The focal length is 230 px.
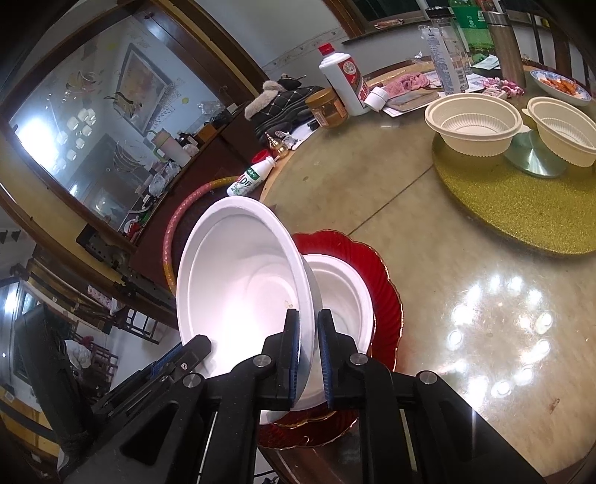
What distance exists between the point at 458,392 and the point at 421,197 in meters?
0.239

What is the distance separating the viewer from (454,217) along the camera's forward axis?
23.1 cm

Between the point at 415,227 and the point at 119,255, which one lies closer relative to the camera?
the point at 415,227

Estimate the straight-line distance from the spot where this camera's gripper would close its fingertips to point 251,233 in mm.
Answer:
78

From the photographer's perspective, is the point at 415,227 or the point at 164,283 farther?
the point at 164,283

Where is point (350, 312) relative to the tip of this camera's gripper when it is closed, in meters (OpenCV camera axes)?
(0.035, 0.007, 0.043)

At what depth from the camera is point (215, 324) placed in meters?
0.190

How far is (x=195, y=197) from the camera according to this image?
1066 mm

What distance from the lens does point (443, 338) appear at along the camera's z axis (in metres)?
0.177

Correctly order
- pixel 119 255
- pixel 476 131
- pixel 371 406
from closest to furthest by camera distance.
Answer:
pixel 371 406 → pixel 476 131 → pixel 119 255

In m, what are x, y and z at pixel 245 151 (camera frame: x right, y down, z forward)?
(-0.373, -0.665, 1.313)

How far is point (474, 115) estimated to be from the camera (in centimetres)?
23.1

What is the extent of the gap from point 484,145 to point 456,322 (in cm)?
20.5

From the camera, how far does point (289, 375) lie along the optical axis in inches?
2.90

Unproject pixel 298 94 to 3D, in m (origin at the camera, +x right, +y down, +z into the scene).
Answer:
(-0.017, -0.480, 0.557)

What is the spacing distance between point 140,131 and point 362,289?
142.5 cm

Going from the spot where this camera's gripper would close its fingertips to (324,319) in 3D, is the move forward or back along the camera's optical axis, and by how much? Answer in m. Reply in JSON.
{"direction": "back", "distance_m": 0.023}

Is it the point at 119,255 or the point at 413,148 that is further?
the point at 119,255

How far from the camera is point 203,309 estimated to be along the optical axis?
18.9 centimetres

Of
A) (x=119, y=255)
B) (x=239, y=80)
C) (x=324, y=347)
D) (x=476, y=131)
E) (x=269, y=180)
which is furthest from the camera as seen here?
(x=239, y=80)

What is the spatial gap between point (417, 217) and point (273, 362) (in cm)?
25.4

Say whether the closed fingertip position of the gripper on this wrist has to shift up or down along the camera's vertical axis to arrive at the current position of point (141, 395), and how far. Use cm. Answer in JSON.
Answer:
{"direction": "down", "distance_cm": 4.7}

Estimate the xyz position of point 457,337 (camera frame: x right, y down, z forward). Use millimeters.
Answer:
(143, 76, 169)

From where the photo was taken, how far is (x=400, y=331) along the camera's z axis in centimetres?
13.4

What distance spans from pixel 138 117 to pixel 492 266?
61.57 inches

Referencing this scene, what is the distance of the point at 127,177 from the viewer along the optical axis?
3.009 feet

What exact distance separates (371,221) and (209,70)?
1.665m
